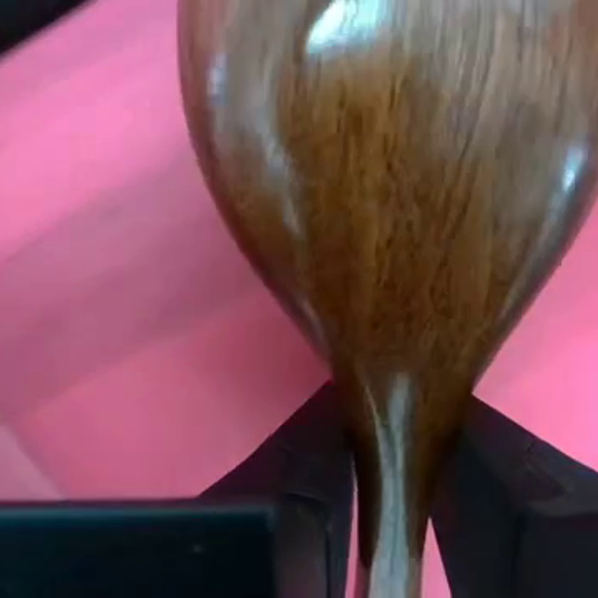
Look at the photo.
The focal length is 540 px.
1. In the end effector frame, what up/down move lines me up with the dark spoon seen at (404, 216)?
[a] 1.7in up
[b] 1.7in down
a
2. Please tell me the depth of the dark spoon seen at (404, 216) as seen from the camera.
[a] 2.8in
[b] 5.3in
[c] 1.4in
a
